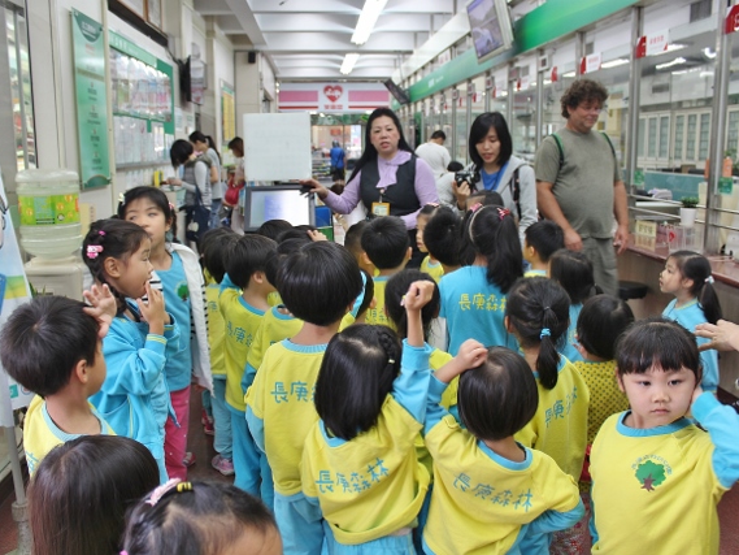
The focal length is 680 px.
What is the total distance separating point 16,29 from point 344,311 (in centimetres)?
280

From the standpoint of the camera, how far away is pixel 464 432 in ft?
5.04

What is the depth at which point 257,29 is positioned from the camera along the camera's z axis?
37.6 feet

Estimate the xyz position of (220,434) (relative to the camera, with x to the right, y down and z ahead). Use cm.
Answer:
(-69, 72, 310)

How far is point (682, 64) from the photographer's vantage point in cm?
457

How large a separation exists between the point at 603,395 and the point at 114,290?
5.04 feet

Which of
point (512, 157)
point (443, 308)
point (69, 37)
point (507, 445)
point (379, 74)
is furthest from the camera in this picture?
point (379, 74)

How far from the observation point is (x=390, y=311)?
6.91 feet

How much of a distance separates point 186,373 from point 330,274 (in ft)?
3.04

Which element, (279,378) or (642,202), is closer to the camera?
(279,378)

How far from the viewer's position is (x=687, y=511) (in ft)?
4.72

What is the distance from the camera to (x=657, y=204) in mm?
4682

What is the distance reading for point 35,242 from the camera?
3410 mm

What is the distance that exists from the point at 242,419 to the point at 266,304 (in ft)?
1.49

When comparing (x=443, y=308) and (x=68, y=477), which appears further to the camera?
(x=443, y=308)

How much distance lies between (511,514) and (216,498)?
2.81 ft

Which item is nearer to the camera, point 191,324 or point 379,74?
point 191,324

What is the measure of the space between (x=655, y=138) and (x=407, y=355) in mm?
4144

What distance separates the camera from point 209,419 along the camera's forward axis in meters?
3.51

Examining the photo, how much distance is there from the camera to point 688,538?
1.44 m

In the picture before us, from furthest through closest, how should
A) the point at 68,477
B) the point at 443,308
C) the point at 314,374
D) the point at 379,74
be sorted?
the point at 379,74, the point at 443,308, the point at 314,374, the point at 68,477

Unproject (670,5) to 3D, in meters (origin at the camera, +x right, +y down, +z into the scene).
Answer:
(2.05, -1.85, 4.64)

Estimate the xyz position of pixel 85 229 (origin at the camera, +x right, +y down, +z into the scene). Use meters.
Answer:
(-1.67, -0.28, 3.93)
